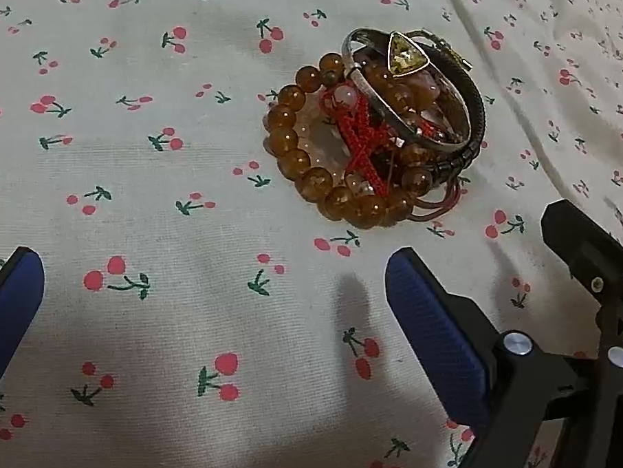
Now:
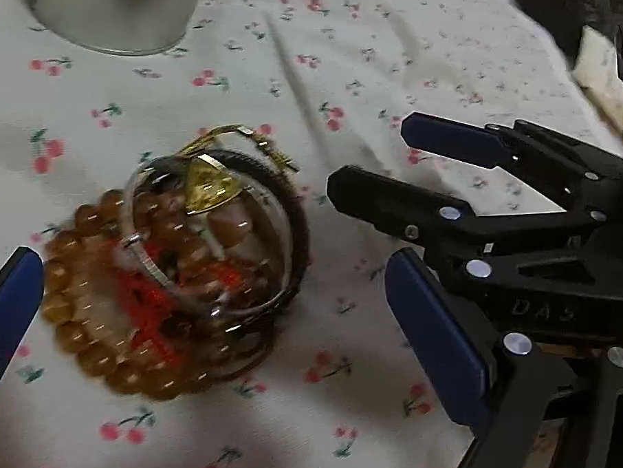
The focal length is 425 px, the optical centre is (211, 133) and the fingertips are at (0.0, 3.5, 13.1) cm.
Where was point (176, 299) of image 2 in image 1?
[388, 120]
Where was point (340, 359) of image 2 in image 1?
[514, 218]
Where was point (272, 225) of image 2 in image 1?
[454, 100]
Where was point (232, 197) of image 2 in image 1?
[424, 66]
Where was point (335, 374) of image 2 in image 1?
[511, 232]
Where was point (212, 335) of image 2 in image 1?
[414, 165]
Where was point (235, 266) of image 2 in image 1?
[427, 123]
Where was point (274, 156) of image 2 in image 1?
[452, 53]
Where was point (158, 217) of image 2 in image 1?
[369, 70]
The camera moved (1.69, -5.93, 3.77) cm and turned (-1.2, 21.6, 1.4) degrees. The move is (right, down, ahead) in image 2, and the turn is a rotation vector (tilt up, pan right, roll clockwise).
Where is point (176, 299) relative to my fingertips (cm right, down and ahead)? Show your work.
In image 1: (388, 120)
Lens distortion: small
Corrected for the turn = (388, 120) rotated by (1.2, -21.6, -1.4) degrees = (218, 110)
Disparity in y = 110 - 299 = -189 px
Pixels from centre = 110 - 133 = -23 px
Depth = (focal length × move down - pixels from centre × move ahead) / disparity = (425 × (-5.93) - (-23) × 3.77) / (-189) = (-2520.25 - (-86.71)) / (-189) = -2433.54 / (-189) = 12.9 cm
Right of the camera ≈ -1.1 cm
Down from the camera ≈ 5.3 cm
From the fingertips = (right, down, depth) - fingertips = (-1.1, 5.3, 12.9) - (0.0, 3.5, 13.1) = (-1.1, 1.8, -0.2) cm
Would the fingertips close on that exact spot? maybe
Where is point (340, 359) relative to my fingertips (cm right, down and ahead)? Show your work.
In image 1: (514, 218)
Lens distortion: too large to triangulate
Depth ≈ 14.9 cm
Right of the camera ≈ 5.2 cm
Down from the camera ≈ 9.1 cm
From the fingertips = (right, down, depth) - fingertips = (5.2, 9.1, 14.9) - (0.0, 3.5, 13.1) = (5.2, 5.6, 1.8) cm
Would the fingertips close on that exact spot? no
